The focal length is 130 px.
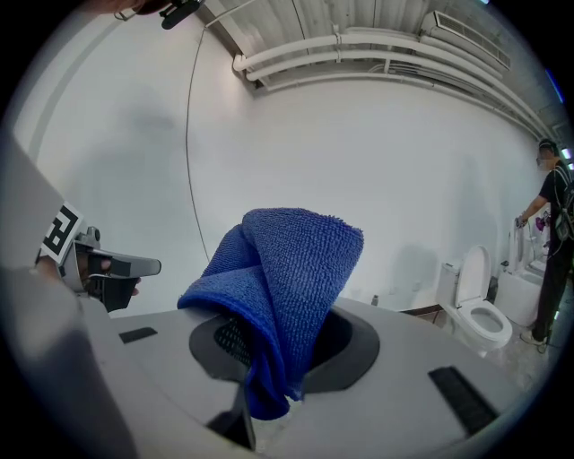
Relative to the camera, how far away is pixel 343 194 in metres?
1.10

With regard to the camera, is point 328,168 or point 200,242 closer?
point 200,242

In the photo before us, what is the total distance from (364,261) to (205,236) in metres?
1.24

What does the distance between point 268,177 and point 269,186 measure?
90 millimetres

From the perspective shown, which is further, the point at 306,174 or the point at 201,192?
the point at 306,174

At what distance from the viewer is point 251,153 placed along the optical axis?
1.28m

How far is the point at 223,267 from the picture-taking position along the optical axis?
10.1cm

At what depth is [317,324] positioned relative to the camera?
64mm

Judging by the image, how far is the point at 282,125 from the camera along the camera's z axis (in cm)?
117.8

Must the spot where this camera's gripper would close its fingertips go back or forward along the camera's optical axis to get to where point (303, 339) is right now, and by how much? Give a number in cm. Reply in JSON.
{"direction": "back", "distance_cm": 4.3}

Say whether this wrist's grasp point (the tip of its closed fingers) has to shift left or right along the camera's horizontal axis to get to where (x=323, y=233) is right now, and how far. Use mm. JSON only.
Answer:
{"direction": "right", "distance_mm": 25}

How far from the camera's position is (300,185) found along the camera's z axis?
3.908 feet

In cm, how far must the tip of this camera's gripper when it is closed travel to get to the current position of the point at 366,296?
140.3

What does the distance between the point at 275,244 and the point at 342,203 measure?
1.15 meters

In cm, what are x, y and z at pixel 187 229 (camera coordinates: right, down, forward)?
(-49.6, 1.8, 58.0)

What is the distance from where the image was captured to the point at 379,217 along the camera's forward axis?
1.03m

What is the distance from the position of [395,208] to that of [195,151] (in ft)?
4.94

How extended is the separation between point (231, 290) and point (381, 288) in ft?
4.80

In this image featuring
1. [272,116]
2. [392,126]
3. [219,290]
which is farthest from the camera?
[272,116]

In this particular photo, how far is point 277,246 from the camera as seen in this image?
8.0 cm

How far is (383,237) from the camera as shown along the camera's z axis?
3.394ft

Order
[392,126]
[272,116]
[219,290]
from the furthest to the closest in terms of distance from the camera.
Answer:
[272,116] → [392,126] → [219,290]

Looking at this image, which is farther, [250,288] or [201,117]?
[201,117]

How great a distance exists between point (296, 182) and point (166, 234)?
3.419 ft

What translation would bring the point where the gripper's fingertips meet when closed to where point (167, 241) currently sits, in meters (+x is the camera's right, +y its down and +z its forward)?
(-0.519, 0.014, 0.364)

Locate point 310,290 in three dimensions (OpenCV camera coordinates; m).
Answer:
(0.011, 0.031, 0.061)

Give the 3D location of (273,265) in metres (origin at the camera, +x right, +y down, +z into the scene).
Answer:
(-0.009, 0.023, 0.078)
